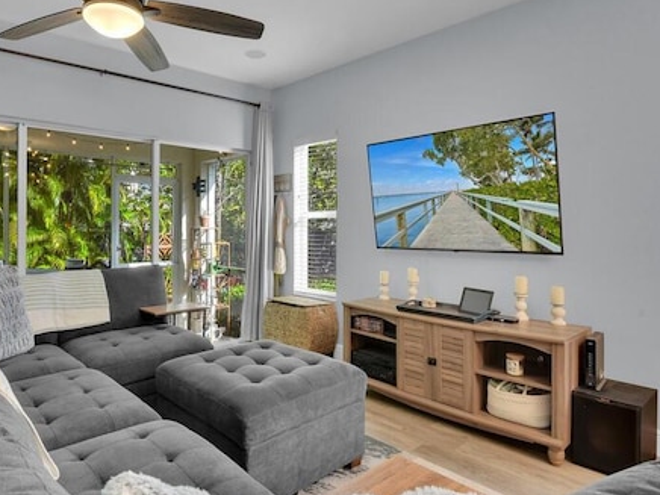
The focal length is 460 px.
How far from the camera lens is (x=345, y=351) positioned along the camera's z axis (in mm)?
3551

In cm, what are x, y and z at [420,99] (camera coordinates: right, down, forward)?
(67, -115, 361)

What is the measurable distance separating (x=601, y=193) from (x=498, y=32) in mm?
1249

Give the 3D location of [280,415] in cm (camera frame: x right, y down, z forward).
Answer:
(-22, 71, 200)

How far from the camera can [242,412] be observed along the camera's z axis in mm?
1912

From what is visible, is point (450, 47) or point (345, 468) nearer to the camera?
point (345, 468)

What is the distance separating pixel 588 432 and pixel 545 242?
1.07m

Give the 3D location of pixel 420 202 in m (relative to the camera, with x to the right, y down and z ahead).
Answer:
(0.66, -0.35, 3.58)

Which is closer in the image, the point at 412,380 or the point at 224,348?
the point at 224,348

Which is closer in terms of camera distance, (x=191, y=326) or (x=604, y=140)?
(x=604, y=140)

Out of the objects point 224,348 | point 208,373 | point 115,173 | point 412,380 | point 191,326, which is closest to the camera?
point 208,373

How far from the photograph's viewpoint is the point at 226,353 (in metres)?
2.52

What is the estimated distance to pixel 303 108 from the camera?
4.53m

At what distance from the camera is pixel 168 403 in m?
2.28

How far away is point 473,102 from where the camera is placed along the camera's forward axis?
332 cm

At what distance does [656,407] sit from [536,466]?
686 mm

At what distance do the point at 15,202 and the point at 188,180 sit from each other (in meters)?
1.61

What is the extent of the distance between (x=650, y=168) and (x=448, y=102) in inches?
50.9

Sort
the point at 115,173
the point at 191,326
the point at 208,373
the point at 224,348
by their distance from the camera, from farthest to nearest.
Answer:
the point at 191,326
the point at 115,173
the point at 224,348
the point at 208,373

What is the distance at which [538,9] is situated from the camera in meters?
3.03

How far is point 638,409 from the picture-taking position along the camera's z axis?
95.3 inches

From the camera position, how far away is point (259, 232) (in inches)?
182

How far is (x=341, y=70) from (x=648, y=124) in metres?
2.37
